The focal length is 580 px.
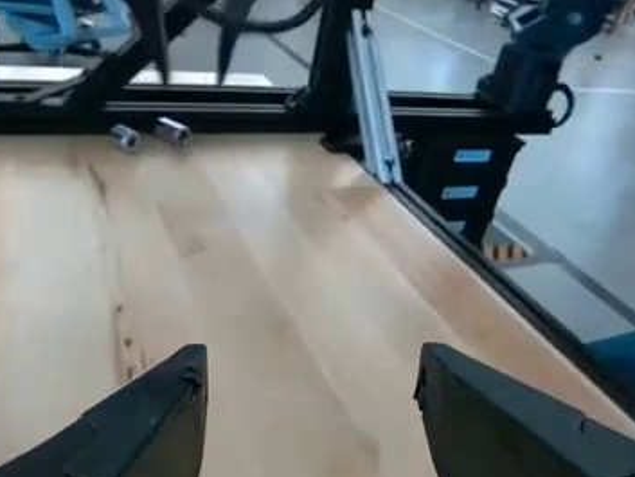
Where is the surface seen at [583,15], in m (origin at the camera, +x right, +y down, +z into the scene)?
(0.249, -0.210, 0.582)

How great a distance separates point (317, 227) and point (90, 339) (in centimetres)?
17.9

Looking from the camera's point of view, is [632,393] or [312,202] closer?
[632,393]

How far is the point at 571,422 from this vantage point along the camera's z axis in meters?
0.075

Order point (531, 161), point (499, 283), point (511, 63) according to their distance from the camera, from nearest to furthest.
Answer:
point (499, 283) < point (511, 63) < point (531, 161)

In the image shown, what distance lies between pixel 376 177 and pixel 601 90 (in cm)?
432.8

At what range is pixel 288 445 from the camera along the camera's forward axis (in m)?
0.237

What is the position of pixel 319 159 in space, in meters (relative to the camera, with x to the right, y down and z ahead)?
(0.000, -0.067, 0.502)

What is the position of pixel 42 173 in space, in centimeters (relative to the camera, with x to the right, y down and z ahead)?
(-19.3, -4.5, 39.5)

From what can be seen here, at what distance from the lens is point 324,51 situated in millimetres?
523

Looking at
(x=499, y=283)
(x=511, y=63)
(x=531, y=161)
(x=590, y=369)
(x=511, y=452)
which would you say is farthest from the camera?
(x=531, y=161)

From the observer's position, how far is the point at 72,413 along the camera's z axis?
229mm

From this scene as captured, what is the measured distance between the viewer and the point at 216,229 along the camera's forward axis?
375 mm

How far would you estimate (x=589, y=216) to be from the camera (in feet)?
7.886

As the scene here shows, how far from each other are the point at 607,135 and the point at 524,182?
1.150 metres

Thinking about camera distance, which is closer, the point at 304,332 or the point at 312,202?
the point at 304,332

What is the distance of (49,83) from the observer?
498 mm

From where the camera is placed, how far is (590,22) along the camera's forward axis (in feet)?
1.920

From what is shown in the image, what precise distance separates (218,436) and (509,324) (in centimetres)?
18.9

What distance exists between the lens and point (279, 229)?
1.280 feet

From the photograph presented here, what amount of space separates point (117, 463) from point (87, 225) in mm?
316

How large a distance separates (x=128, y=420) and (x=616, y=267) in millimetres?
2263

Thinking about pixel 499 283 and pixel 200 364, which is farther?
pixel 499 283
